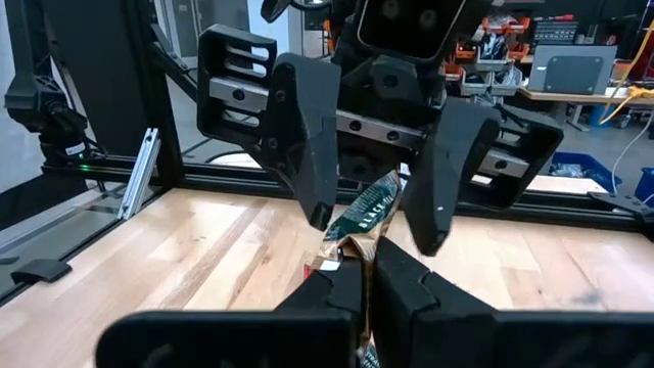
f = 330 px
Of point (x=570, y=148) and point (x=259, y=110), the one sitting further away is point (x=570, y=148).
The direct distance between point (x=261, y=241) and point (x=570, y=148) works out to 3.320 m.
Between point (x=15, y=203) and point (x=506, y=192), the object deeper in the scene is point (x=15, y=203).
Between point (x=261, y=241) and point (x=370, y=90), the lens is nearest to point (x=370, y=90).
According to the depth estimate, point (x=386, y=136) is 0.171 m from the camera.
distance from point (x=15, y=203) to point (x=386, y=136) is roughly 2.245 m
